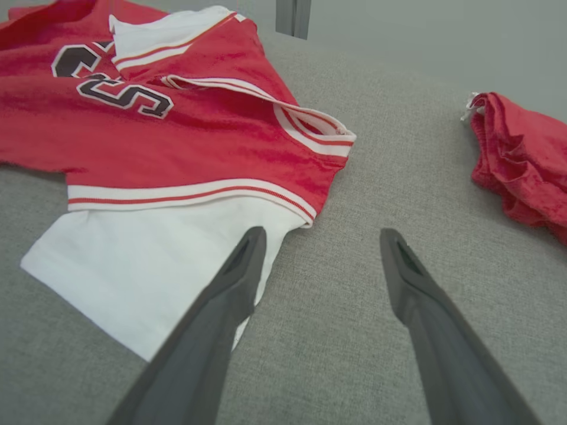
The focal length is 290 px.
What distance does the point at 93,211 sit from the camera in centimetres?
19.8

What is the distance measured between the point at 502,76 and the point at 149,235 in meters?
0.746

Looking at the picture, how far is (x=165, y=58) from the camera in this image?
0.882ft

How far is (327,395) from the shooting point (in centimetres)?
15.0

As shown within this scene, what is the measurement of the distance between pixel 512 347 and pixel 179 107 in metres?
0.284

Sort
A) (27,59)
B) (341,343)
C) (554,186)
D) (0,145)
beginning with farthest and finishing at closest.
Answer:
1. (27,59)
2. (0,145)
3. (554,186)
4. (341,343)

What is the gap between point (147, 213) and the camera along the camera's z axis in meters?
0.198

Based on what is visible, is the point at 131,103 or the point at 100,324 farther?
the point at 131,103

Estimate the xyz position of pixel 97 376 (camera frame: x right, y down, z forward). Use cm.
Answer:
(-9.6, 8.5, 15.6)

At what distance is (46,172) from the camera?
21.7cm

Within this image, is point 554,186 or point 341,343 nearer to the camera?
point 341,343

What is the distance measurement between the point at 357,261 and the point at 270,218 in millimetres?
63

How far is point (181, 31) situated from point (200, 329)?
1.067 ft

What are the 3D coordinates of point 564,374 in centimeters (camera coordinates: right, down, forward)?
(17.1, 10.0, 15.5)

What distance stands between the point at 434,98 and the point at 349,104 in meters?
0.113

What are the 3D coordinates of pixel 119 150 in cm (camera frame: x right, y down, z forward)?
(-11.8, -4.5, 22.0)

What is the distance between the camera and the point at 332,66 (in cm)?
33.6

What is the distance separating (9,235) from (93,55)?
0.591ft

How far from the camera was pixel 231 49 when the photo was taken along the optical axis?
0.843 ft

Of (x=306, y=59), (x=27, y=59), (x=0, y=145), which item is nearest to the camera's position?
(x=0, y=145)

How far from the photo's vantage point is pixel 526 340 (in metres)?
0.165

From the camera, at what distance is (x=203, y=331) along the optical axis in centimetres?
6.9

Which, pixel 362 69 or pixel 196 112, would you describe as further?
pixel 362 69
